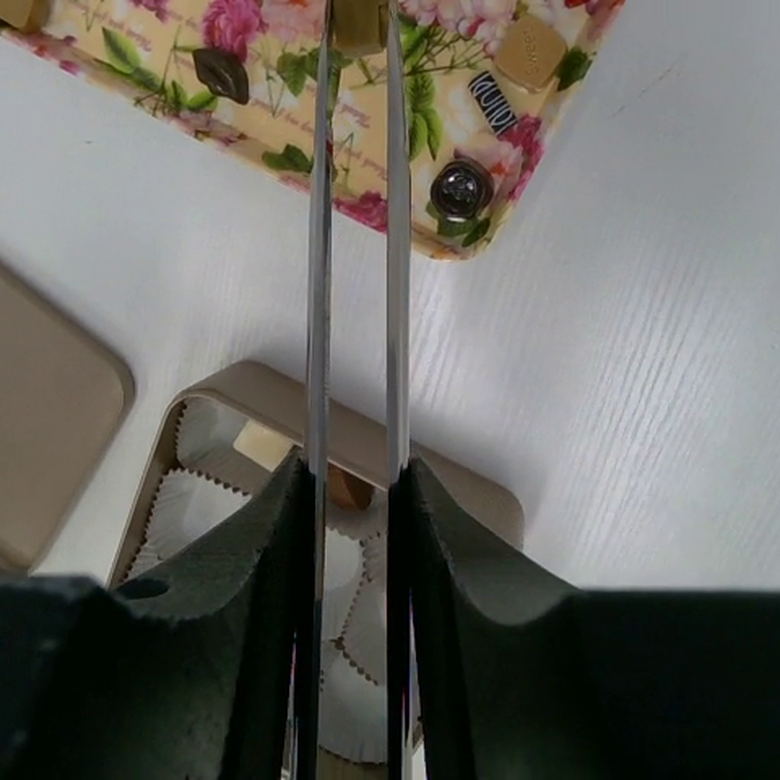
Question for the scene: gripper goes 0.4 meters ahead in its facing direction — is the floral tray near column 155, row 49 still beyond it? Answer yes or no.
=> No.
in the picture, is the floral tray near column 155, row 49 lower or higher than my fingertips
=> Higher.
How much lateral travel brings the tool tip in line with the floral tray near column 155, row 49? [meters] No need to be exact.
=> Left: 0.10 meters.
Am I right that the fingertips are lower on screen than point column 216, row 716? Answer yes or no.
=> No.
